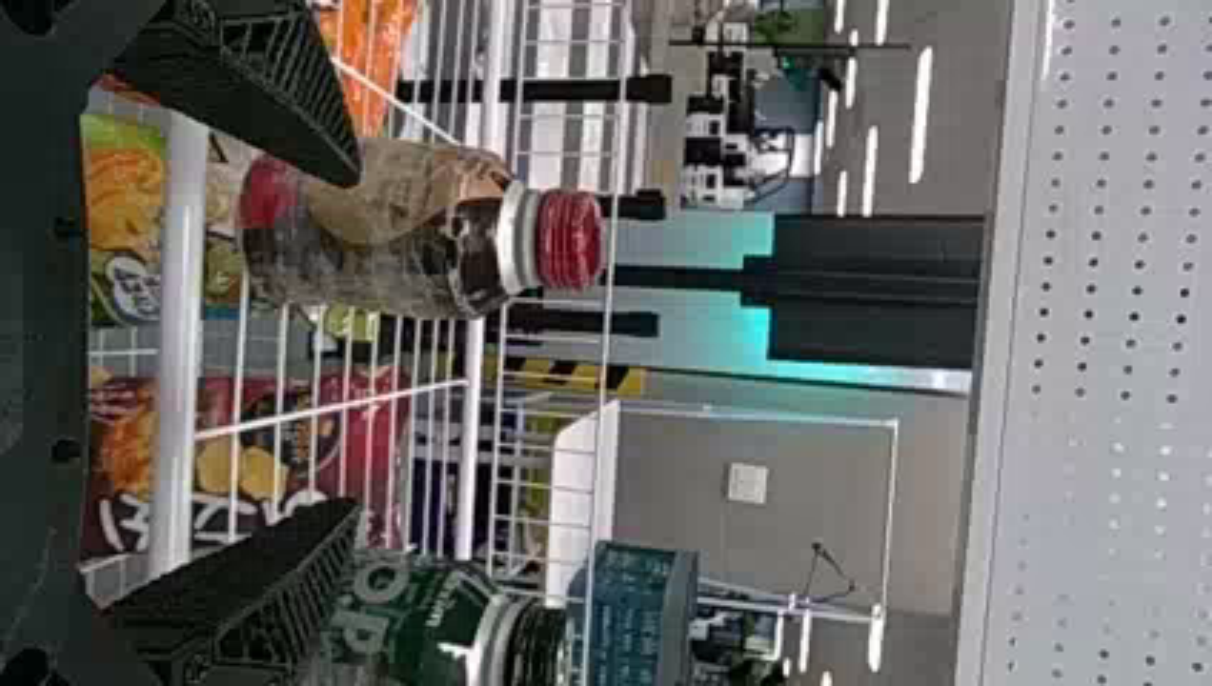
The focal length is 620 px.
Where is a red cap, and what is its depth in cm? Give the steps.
Pixel: (570, 212)
Opposite edges: (570, 192), (570, 287)
Apparent span = 287 - 192 = 95 px
True span ~ 3.4 cm
Depth = focal length * true span / apparent span = 620 * 3.4 / 95 = 22.2 cm
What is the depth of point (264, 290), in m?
0.235
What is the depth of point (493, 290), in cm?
22.6
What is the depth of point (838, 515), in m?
1.971
